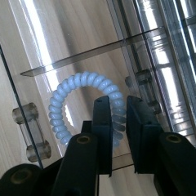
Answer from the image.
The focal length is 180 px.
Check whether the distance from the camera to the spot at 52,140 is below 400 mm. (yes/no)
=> Yes
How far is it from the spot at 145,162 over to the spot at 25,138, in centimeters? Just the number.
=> 15.5
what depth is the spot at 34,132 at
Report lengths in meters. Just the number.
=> 0.109
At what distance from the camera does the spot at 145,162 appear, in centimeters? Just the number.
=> 7.4
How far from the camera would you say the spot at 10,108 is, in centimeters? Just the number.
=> 19.1
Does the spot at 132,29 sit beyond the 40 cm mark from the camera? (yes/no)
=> No
